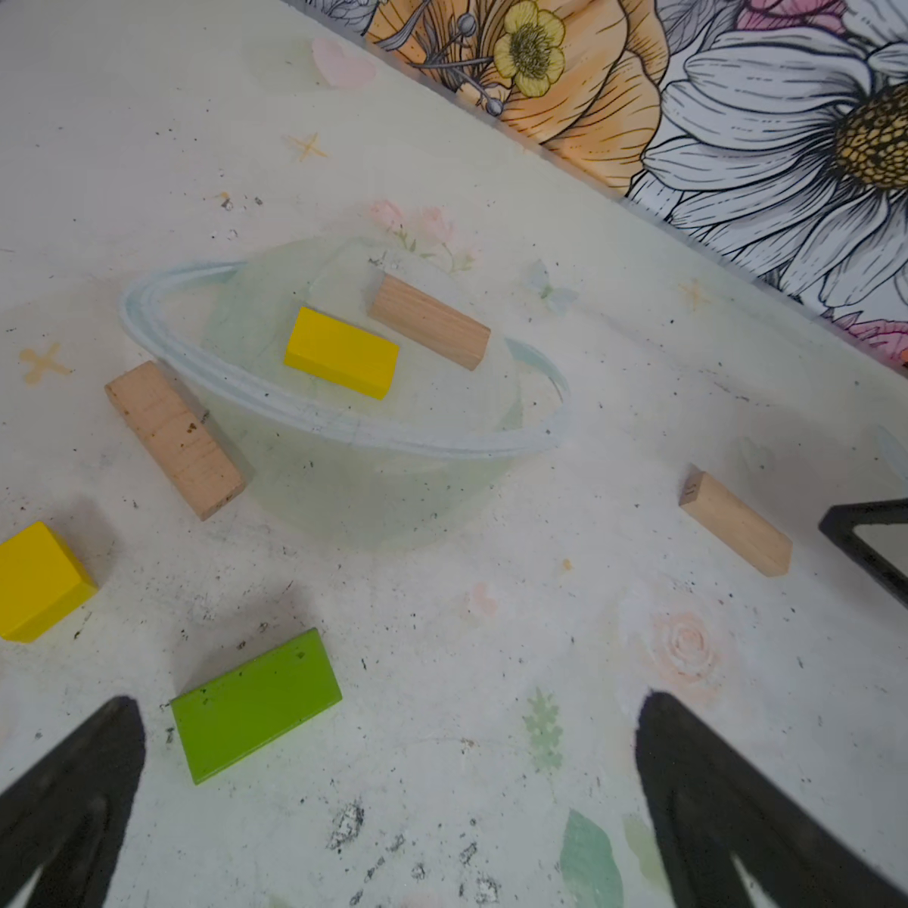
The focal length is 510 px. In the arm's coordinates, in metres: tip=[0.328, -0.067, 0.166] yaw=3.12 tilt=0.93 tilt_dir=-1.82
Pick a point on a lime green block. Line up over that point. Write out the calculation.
Lime green block: at (256, 704)
Going straight down, the gripper lands at: (295, 710)
Error right in the image ≈ -0.015 m
Error up in the image ≈ 0.003 m
Image right, in the arm's axes = (cos(yaw), sin(yaw)) = (cos(3.12), sin(3.12)) = (-1.000, 0.022)
Image up, in the arm's axes = (-sin(yaw), cos(yaw)) = (-0.022, -1.000)
Move = error right × image right + error up × image up = -0.015 × (-1.000, 0.022) + 0.003 × (-0.022, -1.000) = (0.015, -0.003) m
Goal = tip + move = (0.328, -0.067) + (0.015, -0.003) = (0.343, -0.070) m
Length of the move = √(0.015² + (-0.003)²) = 0.015 m
Lined up to begin with (within 0.02 m)? 0.015 < 0.02, so yes
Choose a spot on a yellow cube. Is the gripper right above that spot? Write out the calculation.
Yellow cube: at (28, 579)
Going straight down, the gripper lands at: (295, 710)
Error right in the image ≈ -0.103 m
Error up in the image ≈ 0.043 m
Image right, in the arm's axes = (cos(yaw), sin(yaw)) = (cos(3.12), sin(3.12)) = (-1.000, 0.022)
Image up, in the arm's axes = (-sin(yaw), cos(yaw)) = (-0.022, -1.000)
Move = error right × image right + error up × image up = -0.103 × (-1.000, 0.022) + 0.043 × (-0.022, -1.000) = (0.102, -0.045) m
Goal = tip + move = (0.328, -0.067) + (0.102, -0.045) = (0.430, -0.112) m
Length of the move = √(0.102² + (-0.045)²) = 0.111 m
Lined up (within 0.02 m)? 0.111 ≥ 0.02, so no
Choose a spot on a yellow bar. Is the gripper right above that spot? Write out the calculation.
Yellow bar: at (341, 352)
Going straight down, the gripper lands at: (295, 710)
Error right in the image ≈ 0.015 m
Error up in the image ≈ 0.167 m
Image right, in the arm's axes = (cos(yaw), sin(yaw)) = (cos(3.12), sin(3.12)) = (-1.000, 0.022)
Image up, in the arm's axes = (-sin(yaw), cos(yaw)) = (-0.022, -1.000)
Move = error right × image right + error up × image up = 0.015 × (-1.000, 0.022) + 0.167 × (-0.022, -1.000) = (-0.019, -0.167) m
Goal = tip + move = (0.328, -0.067) + (-0.019, -0.167) = (0.309, -0.234) m
Length of the move = √((-0.019)² + (-0.167)²) = 0.168 m
Lined up (within 0.02 m)? 0.168 ≥ 0.02, so no
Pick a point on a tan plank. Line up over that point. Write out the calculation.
Tan plank: at (735, 523)
Going straight down, the gripper lands at: (295, 710)
Error right in the image ≈ 0.281 m
Error up in the image ≈ 0.095 m
Image right, in the arm's axes = (cos(yaw), sin(yaw)) = (cos(3.12), sin(3.12)) = (-1.000, 0.022)
Image up, in the arm's axes = (-sin(yaw), cos(yaw)) = (-0.022, -1.000)
Move = error right × image right + error up × image up = 0.281 × (-1.000, 0.022) + 0.095 × (-0.022, -1.000) = (-0.283, -0.089) m
Goal = tip + move = (0.328, -0.067) + (-0.283, -0.089) = (0.045, -0.156) m
Length of the move = √((-0.283)² + (-0.089)²) = 0.297 m
Lined up to begin with (within 0.02 m)? 0.297 ≥ 0.02, so no
